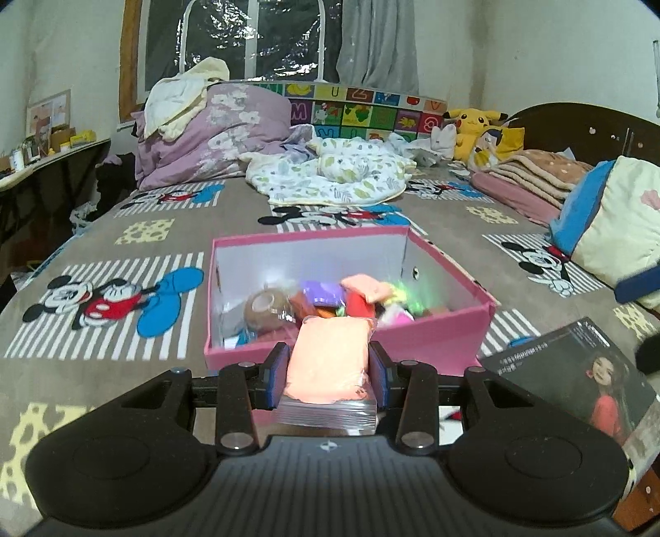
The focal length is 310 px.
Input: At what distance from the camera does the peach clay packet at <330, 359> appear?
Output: 139 mm
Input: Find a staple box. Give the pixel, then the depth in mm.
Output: I'd need a view that shows the staple box, and this one doesn't.
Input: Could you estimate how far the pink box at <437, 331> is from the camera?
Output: 261 mm
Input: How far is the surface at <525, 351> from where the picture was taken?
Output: 315 mm
